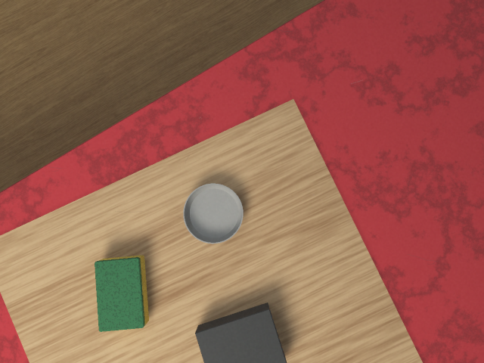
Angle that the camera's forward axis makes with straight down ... 4°
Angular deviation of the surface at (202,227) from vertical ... 90°
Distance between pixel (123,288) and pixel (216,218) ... 149 millimeters
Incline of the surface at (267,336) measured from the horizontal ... 0°
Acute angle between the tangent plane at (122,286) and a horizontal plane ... 0°
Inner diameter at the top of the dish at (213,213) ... 77 millimeters
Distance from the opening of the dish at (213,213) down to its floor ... 14 millimeters
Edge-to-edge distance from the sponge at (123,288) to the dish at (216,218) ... 72 millimeters
